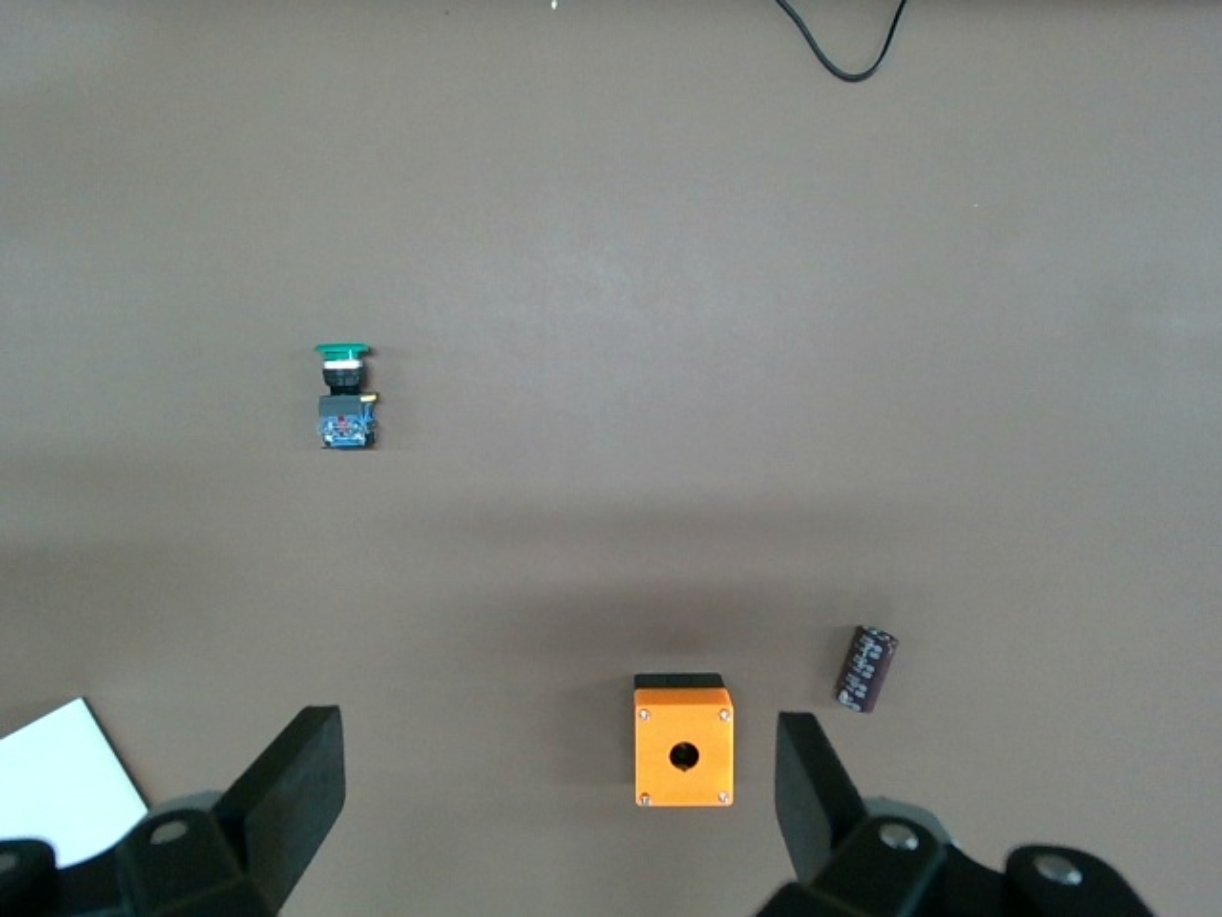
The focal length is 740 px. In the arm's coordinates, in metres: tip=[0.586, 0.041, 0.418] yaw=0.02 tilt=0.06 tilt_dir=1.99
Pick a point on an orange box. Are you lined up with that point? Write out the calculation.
Orange box: pixel (684, 711)
Going straight down, the gripper lands at: (609, 503)
Error right in the picture ≈ 0.054 m
Error up in the picture ≈ -0.147 m
Picture right, in the arm's axes = (cos(yaw), sin(yaw)) = (cos(0.02), sin(0.02)) = (1.000, 0.020)
Picture up, in the arm's axes = (-sin(yaw), cos(yaw)) = (-0.020, 1.000)
Move = error right · picture right + error up · picture up = 0.054 · (1.000, 0.020) + (-0.147) · (-0.020, 1.000) = (0.057, -0.146) m
Target = tip + move = (0.586, 0.041) + (0.057, -0.146) = (0.643, -0.105) m
Length of the move = √(0.057² + (-0.146)²) = 0.157 m
Lined up (within 0.02 m)? 0.157 ≥ 0.02, so no
